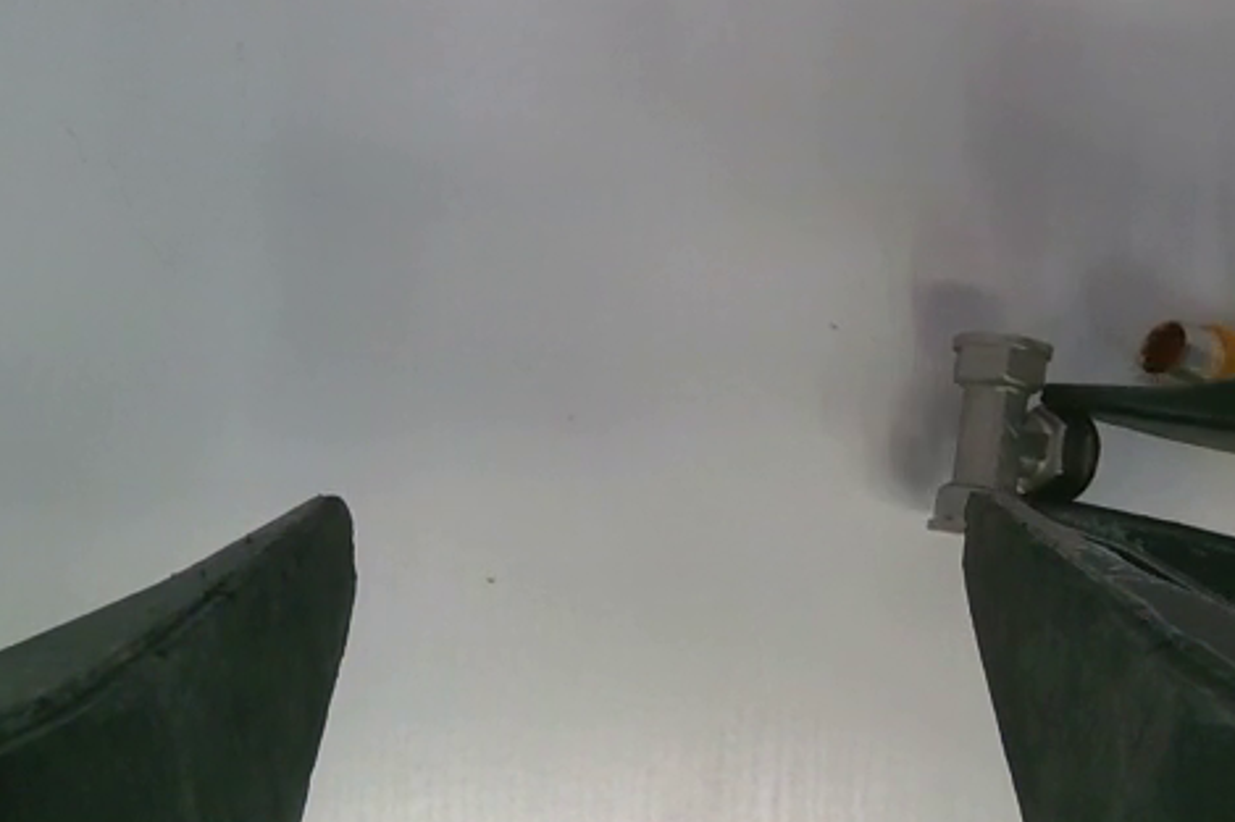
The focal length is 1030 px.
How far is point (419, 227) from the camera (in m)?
0.242
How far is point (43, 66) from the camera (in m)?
0.216
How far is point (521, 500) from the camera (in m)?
0.248
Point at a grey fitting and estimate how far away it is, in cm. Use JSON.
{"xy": [1007, 447], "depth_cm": 27.0}
